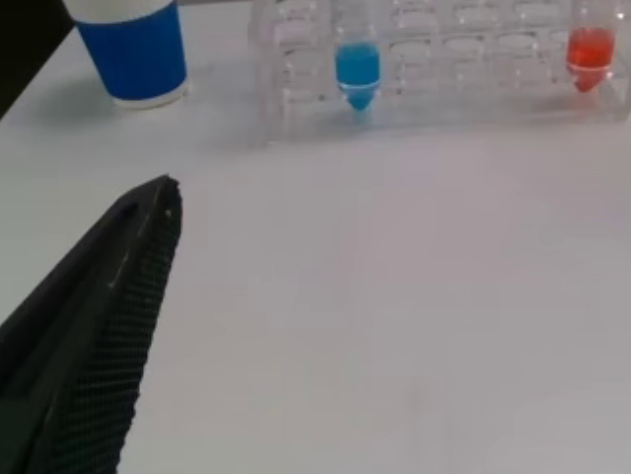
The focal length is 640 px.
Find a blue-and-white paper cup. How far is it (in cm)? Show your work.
Pixel: (134, 56)
Opposite edges: (81, 34), (177, 23)
Apparent size = sqrt((177 - 81)**2 + (34 - 23)**2) = 97 px
Actual size ~ 6.2 cm
Distance from the camera = focal length * actual size / apparent size = 640 * 6.2 / 97 = 40.9 cm
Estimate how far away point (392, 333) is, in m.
0.287
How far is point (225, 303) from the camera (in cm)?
30.8
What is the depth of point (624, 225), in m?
0.333
